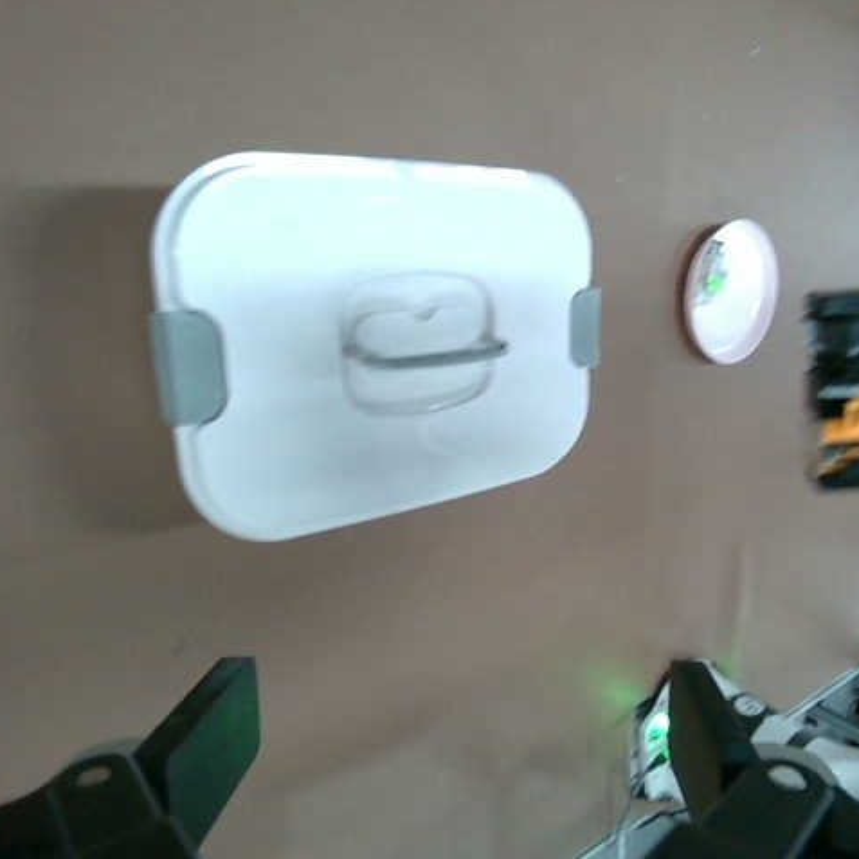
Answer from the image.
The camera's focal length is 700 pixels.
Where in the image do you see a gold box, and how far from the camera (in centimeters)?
not in view

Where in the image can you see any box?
(375, 463)

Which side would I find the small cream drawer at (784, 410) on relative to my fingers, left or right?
can't see any small cream drawer

